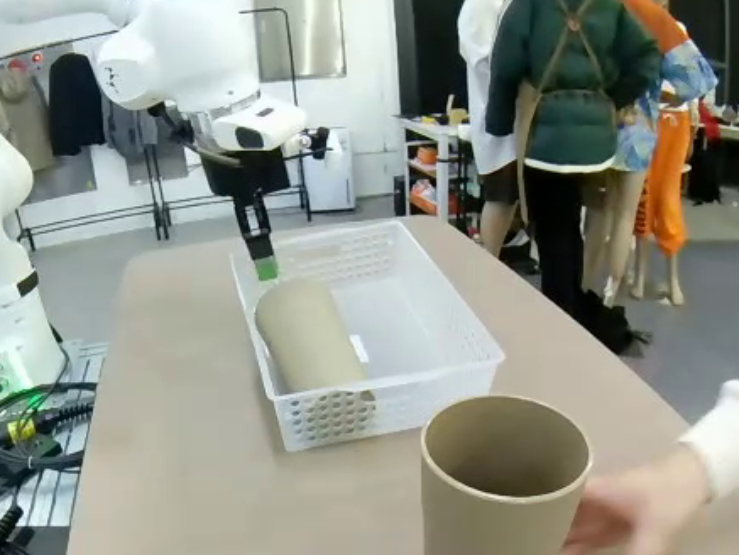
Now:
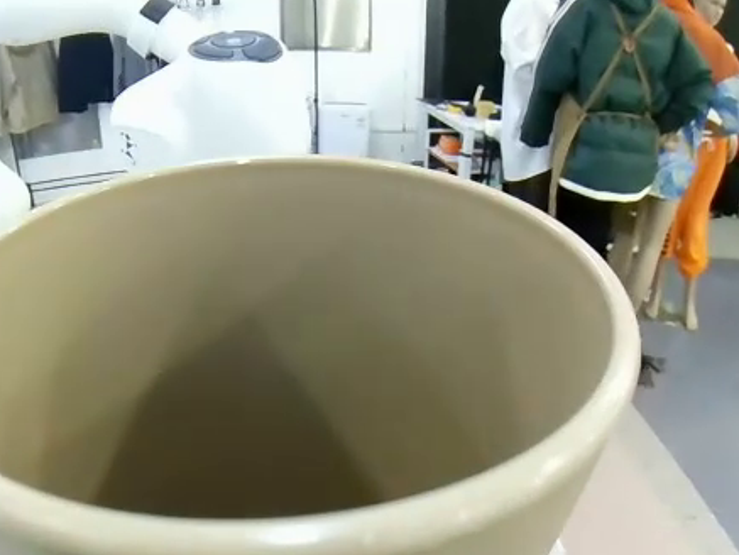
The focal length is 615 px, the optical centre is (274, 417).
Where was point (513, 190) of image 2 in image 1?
[486, 183]
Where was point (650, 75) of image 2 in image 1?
[598, 51]
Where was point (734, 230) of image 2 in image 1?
[716, 213]
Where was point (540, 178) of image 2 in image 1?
[510, 166]
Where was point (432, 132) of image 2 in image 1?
[409, 145]
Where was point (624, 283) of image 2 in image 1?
[602, 258]
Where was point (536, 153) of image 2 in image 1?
[504, 143]
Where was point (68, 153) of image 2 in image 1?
[63, 196]
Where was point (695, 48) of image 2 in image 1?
[638, 21]
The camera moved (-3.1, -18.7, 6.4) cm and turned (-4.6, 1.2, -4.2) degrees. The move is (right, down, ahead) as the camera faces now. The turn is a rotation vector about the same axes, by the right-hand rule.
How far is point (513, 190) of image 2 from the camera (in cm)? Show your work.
Match in image 1: (486, 183)
Lens distortion: too large to triangulate
Depth ≈ 212.6 cm
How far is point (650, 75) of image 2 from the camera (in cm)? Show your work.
Match in image 1: (598, 51)
Lens distortion: too large to triangulate
Depth ≈ 134.9 cm
